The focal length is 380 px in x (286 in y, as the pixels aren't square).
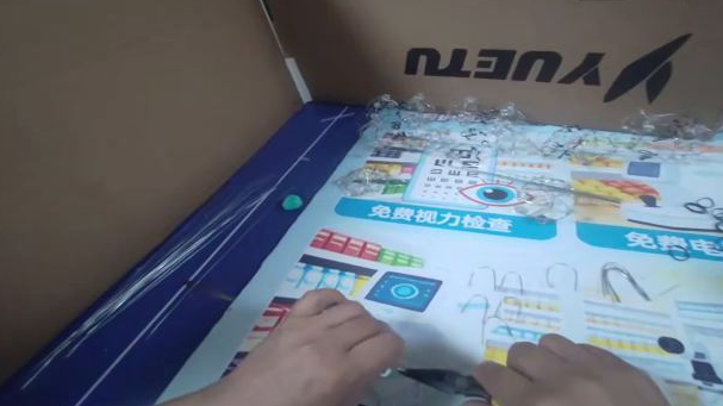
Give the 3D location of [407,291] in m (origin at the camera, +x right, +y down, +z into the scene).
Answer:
(0.045, 0.108, 0.357)

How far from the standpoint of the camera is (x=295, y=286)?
1.255 ft

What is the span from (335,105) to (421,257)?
1.589 ft

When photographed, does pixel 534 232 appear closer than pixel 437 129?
Yes

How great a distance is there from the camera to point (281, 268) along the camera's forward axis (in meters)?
0.406

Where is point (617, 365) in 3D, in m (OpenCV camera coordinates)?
(0.137, 0.115, 0.200)

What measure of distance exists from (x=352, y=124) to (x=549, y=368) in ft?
1.789

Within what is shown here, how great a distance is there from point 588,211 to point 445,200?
15.7cm

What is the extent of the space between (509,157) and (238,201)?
0.373 metres

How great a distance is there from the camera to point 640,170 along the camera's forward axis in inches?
17.25

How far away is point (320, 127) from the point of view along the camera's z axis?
651mm

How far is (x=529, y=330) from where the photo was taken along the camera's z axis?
31.0cm

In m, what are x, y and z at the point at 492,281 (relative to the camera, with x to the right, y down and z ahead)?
(0.123, 0.096, 0.348)

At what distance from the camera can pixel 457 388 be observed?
0.810 ft

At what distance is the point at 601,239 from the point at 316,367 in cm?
31.4

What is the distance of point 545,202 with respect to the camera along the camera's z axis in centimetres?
41.3

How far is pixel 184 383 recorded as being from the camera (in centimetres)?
32.1

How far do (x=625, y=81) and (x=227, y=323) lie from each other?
584 mm

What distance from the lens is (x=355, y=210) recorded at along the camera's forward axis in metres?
0.457
